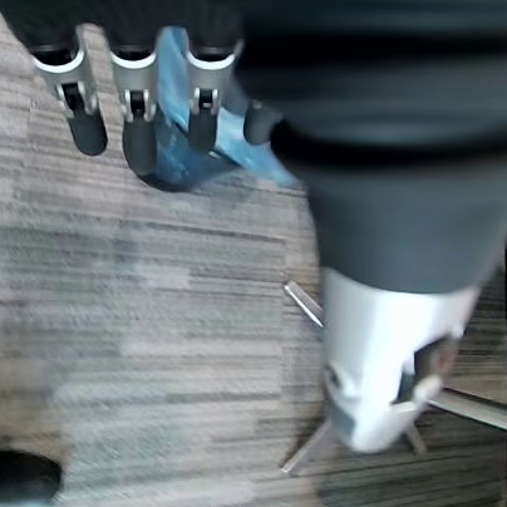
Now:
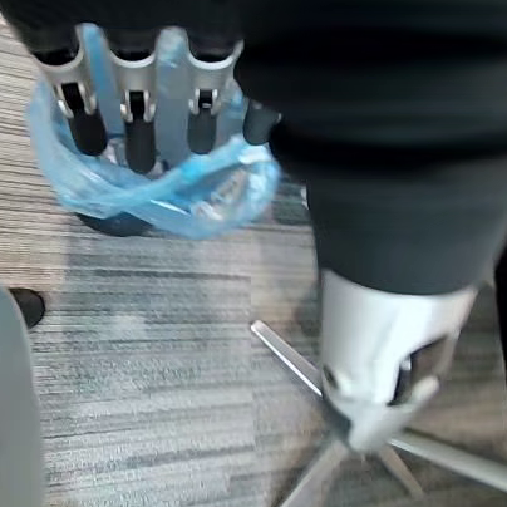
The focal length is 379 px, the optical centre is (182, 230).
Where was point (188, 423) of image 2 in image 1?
[223, 369]
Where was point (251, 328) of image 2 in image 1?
[285, 287]
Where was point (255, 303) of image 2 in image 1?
[289, 265]
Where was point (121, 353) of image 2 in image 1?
[166, 300]
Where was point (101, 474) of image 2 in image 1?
[144, 407]
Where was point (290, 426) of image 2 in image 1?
[314, 379]
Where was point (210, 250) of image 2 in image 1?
[251, 212]
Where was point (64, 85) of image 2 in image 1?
on the gripper
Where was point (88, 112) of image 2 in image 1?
on the gripper
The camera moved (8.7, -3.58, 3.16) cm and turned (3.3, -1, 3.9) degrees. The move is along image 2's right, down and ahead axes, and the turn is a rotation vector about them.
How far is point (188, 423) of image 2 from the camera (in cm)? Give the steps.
Same point in image 1: (223, 369)
Lens distortion: small
Corrected for the turn = (223, 369) rotated by (-3.3, 1, -3.9) degrees = (241, 391)
Shift in x = 241 - 188 = 53 px
Pixels from centre = 241 - 182 = 59 px
Depth = (focal length * move right - pixels from centre * move ahead) / shift = (379 * 8.7 - 59 * 3.16) / 53 = (3297.3 - 186.44) / 53 = 3110.86 / 53 = 58.7 cm
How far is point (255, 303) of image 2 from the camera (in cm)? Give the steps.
Same point in image 1: (289, 265)
Lens distortion: small
Corrected for the turn = (289, 265) rotated by (-3.3, 1, -3.9) degrees = (300, 280)
Shift in x = 300 - 255 = 45 px
Pixels from centre = 300 - 182 = 118 px
Depth = (focal length * move right - pixels from centre * move ahead) / shift = (379 * 8.7 - 118 * 3.16) / 45 = (3297.3 - 372.88) / 45 = 2924.42 / 45 = 65.0 cm
